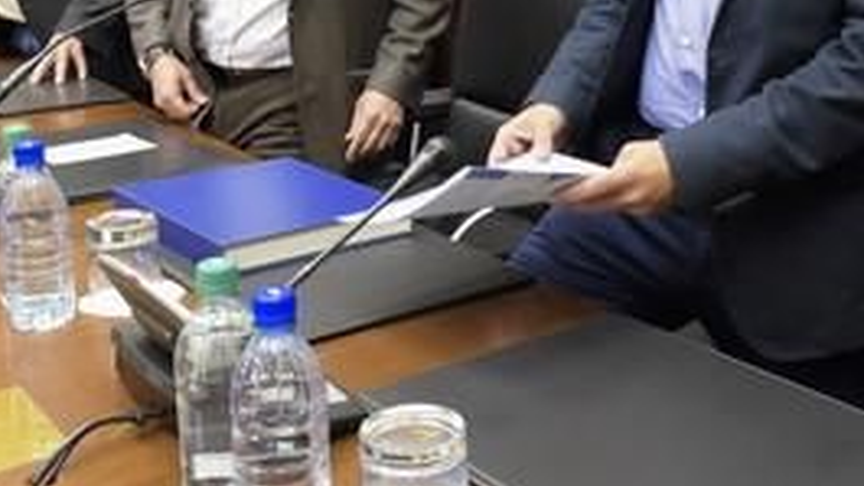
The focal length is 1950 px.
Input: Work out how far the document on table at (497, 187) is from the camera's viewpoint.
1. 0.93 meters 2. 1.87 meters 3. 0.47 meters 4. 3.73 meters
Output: 2
